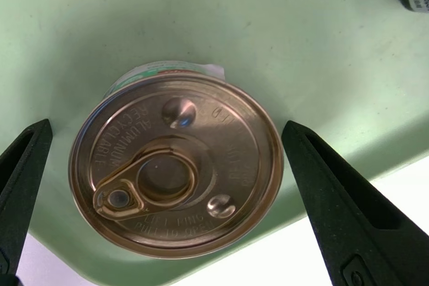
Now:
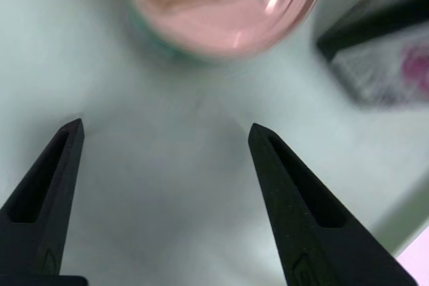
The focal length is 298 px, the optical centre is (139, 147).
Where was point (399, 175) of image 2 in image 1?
[407, 107]
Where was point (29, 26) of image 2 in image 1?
out of view
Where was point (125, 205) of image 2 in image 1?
[81, 99]
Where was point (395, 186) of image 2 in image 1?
[397, 118]
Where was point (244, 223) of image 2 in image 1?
hidden
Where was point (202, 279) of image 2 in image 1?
hidden
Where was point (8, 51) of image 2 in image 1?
out of view
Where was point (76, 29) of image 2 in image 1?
out of view
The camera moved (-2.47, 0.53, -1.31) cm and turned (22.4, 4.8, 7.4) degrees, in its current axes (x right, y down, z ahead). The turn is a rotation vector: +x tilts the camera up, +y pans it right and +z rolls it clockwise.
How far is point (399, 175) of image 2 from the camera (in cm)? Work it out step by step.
In image 1: (407, 107)
Lens distortion: small
With the camera's turn undone = (407, 107) rotated by (-22.4, -4.8, -7.4) degrees = (366, 193)
Shift in x = 366 - 399 = -33 px
Pixels from centre = 366 - 139 = 227 px
Depth = (focal length * move right - pixels from centre * move ahead) / shift = (298 * (-2.47) - 227 * (-1.31)) / (-33) = (-736.06 - (-297.37)) / (-33) = -438.69 / (-33) = 13.3 cm
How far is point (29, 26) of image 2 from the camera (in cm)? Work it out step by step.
In image 1: out of view, so can't triangulate
Depth by eye: about 11.1 cm
